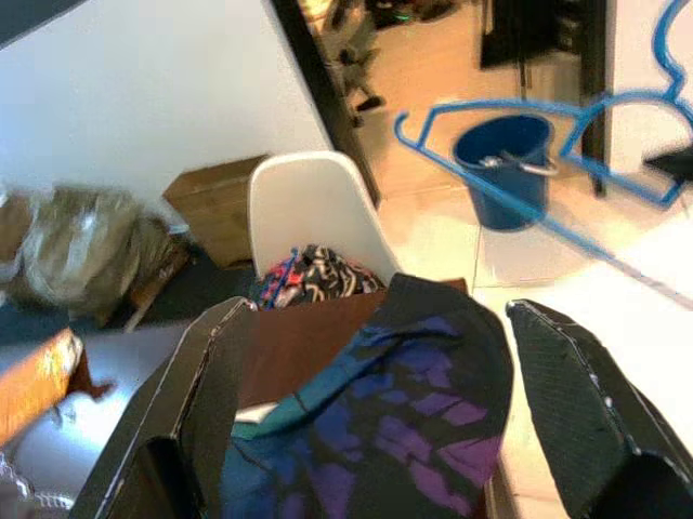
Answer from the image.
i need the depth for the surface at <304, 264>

roughly 73.2 cm

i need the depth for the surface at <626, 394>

roughly 7.4 cm

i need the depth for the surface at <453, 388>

roughly 35.6 cm

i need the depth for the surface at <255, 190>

roughly 77.0 cm

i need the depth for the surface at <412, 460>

roughly 31.4 cm

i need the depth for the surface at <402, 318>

roughly 42.8 cm

